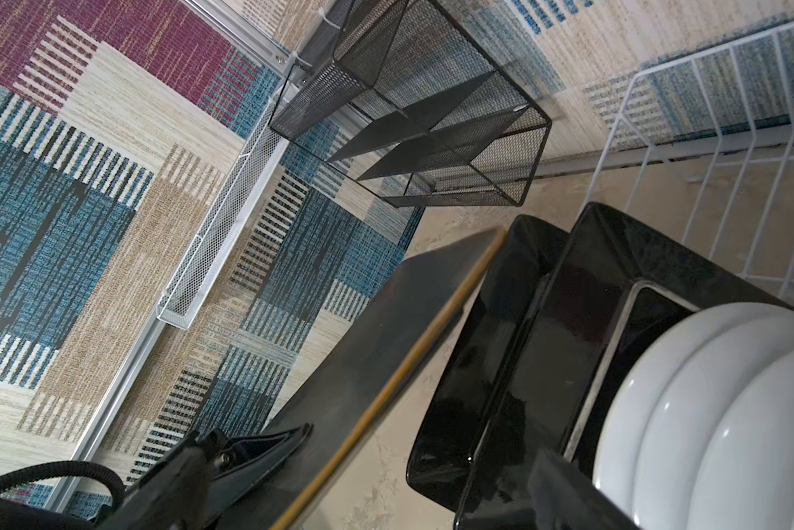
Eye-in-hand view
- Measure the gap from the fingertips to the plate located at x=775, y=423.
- Approx. 18.9 cm.
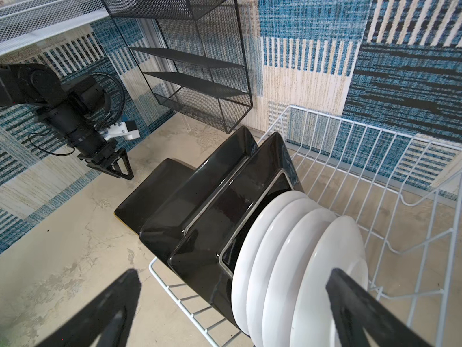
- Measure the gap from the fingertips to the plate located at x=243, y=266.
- Approx. 13.8 cm.
